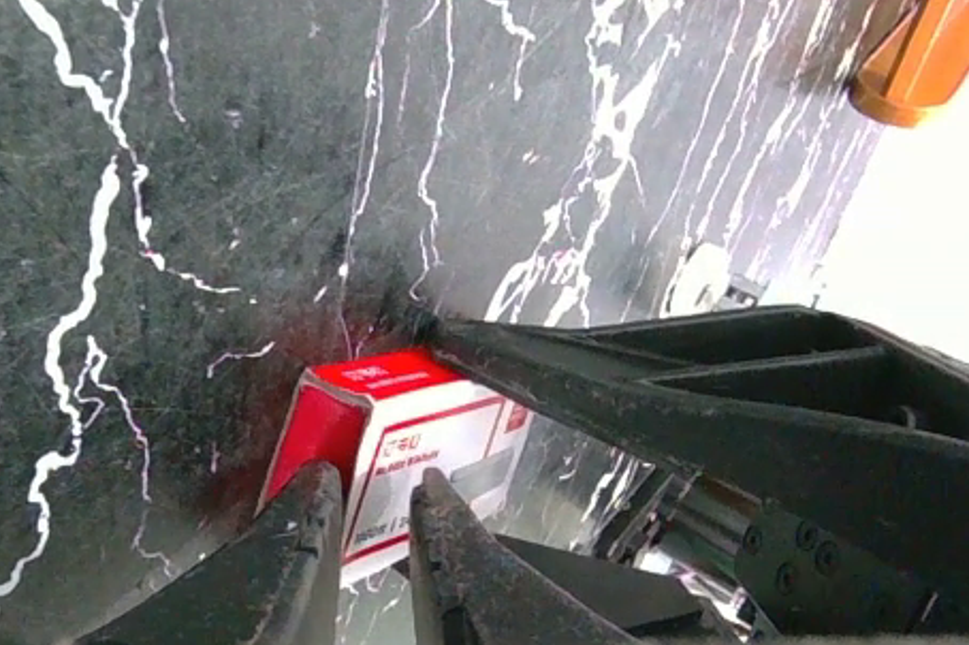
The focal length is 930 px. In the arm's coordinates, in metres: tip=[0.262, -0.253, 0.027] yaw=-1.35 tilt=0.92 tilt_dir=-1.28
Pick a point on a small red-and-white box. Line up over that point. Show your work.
Small red-and-white box: pixel (391, 415)
Spot straight below the gripper: (301, 436)
Error right in the picture ≈ 0.008 m
Error up in the picture ≈ 0.007 m
Picture right, in the arm's axes = (cos(yaw), sin(yaw)) = (cos(-1.35), sin(-1.35)) = (0.219, -0.976)
Picture up, in the arm's axes = (-sin(yaw), cos(yaw)) = (0.976, 0.219)
Move = error right * picture right + error up * picture up = 0.008 * (0.219, -0.976) + 0.007 * (0.976, 0.219) = (0.009, -0.006) m
New position = tip + move = (0.262, -0.253) + (0.009, -0.006) = (0.271, -0.259) m
Distance to move = sqrt(0.009^2 + (-0.006)^2) = 0.011 m
Already lined up (within 0.02 m)? 0.011 < 0.02, so yes
